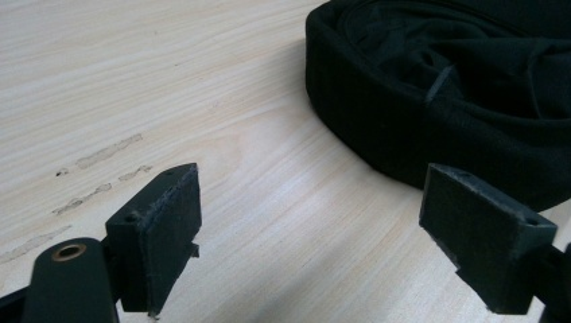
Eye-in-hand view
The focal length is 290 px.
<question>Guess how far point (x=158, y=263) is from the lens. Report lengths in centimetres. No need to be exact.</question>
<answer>7 centimetres</answer>
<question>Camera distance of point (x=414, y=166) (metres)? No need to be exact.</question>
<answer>0.18 metres</answer>
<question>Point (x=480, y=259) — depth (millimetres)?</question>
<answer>73 millimetres</answer>
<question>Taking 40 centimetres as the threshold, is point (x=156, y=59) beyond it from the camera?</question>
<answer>no</answer>
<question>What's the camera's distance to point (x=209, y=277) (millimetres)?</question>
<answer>141 millimetres</answer>
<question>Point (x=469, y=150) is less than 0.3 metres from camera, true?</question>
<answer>yes</answer>
